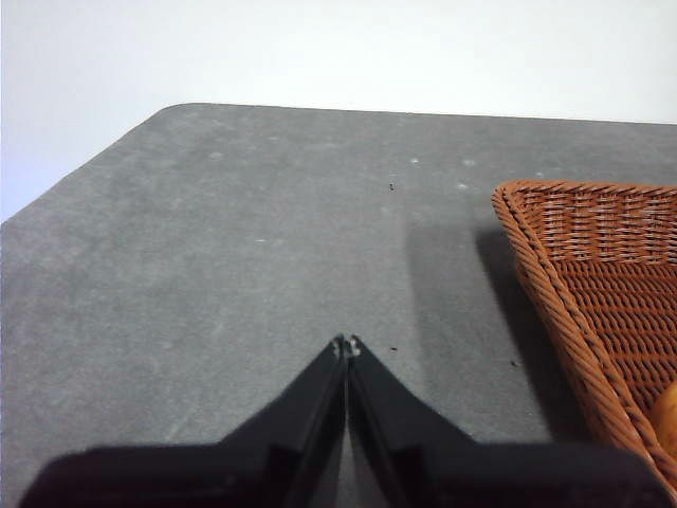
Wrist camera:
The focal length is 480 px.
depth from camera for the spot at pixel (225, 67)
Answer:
Approximately 27.5 in
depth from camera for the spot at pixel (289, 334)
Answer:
Approximately 12.1 in
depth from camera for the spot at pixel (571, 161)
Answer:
Approximately 23.0 in
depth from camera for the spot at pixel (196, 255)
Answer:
Approximately 15.0 in
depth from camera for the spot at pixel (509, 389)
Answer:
Approximately 10.8 in
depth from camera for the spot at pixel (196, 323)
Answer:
Approximately 12.3 in
